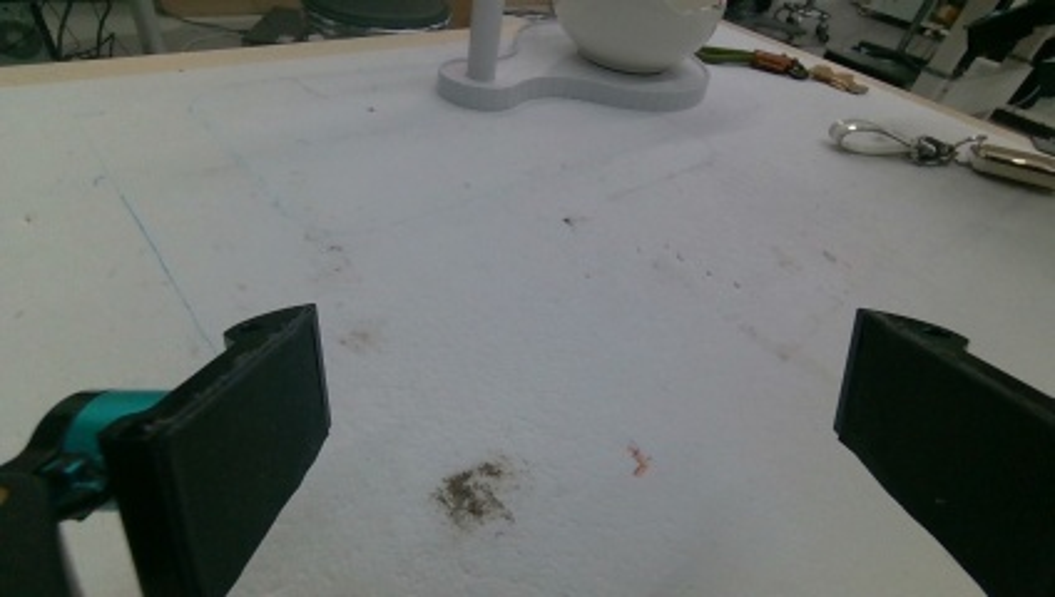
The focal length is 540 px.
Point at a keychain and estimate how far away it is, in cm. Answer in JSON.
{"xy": [1023, 167], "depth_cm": 41.8}
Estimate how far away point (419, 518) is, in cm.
15.4
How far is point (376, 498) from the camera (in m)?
0.16
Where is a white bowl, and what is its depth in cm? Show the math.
Position in the image: (635, 36)
Opposite edges: (571, 37), (710, 37)
Size in pixels = 710 - 571 = 139 px
Actual size ≈ 10.5 cm
Distance from the camera = focal length · actual size / size in pixels = 540 · 10.5 / 139 = 40.8 cm
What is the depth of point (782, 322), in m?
0.25
